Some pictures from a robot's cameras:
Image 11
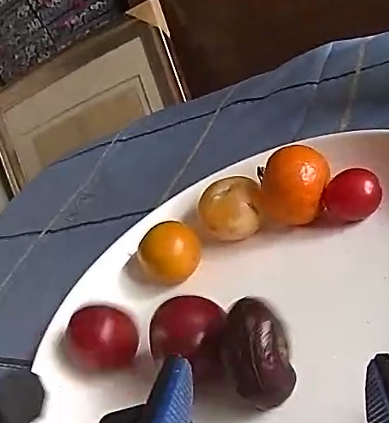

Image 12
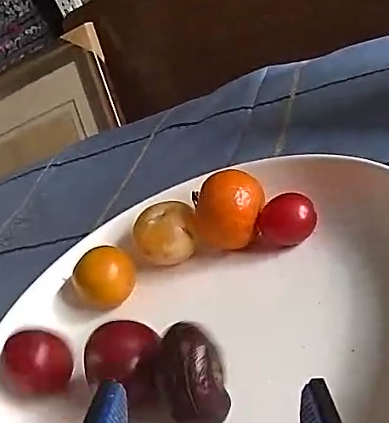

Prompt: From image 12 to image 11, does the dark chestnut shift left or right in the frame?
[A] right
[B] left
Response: A

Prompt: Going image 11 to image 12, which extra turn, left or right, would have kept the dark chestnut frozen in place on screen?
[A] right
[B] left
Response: B

